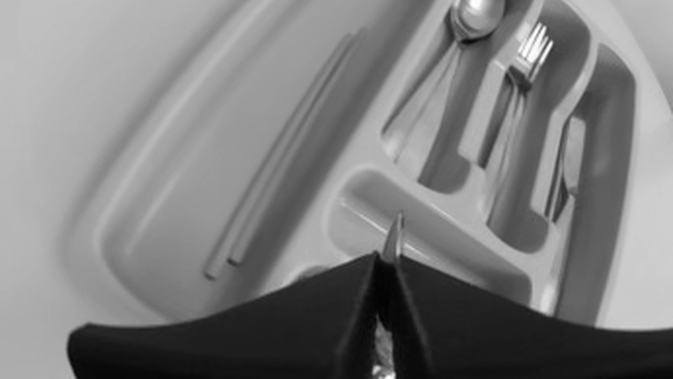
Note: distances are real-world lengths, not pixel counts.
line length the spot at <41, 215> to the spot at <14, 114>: 2.3 in
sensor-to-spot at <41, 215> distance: 7.4 in
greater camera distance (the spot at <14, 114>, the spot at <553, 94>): the spot at <553, 94>
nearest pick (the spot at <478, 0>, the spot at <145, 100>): the spot at <145, 100>
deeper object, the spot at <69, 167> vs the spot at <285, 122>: the spot at <285, 122>
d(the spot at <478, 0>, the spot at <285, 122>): 7.4 in
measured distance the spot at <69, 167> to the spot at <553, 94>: 13.2 in
